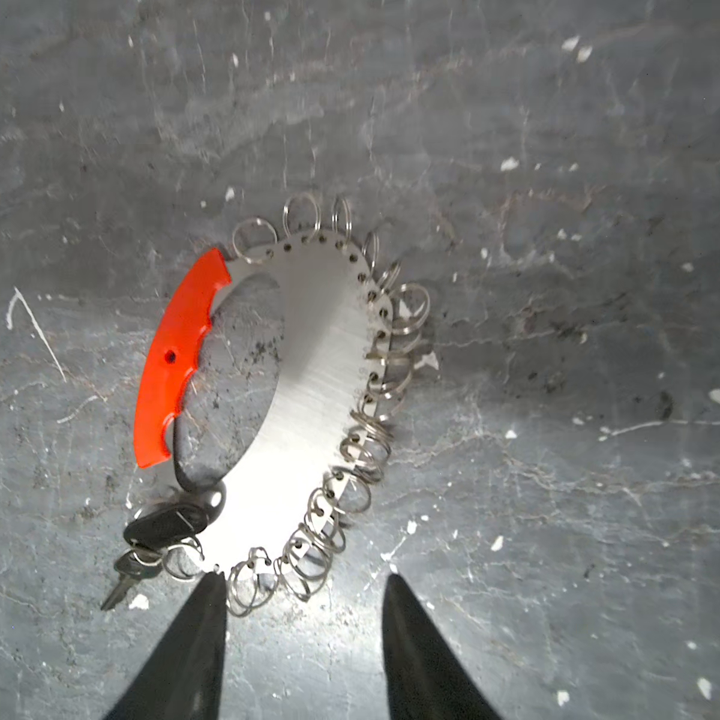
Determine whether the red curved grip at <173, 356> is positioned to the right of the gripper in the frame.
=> No.
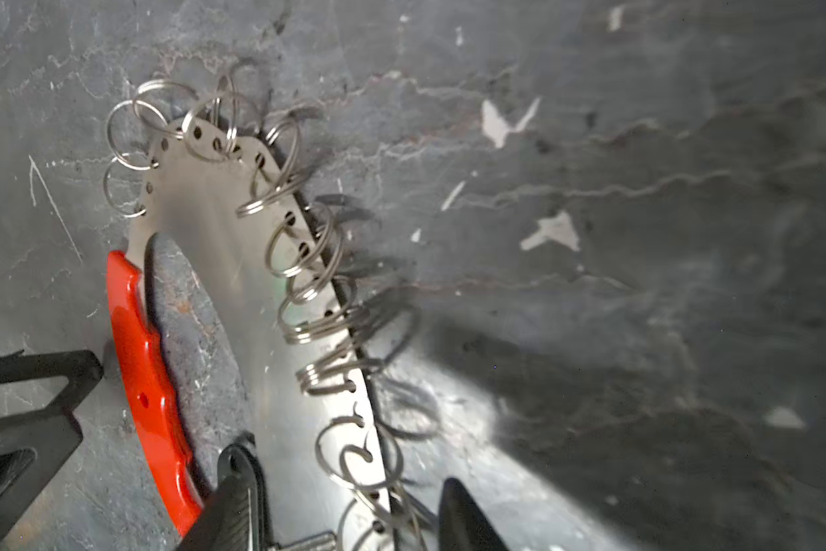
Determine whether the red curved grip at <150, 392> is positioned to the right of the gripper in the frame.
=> No.
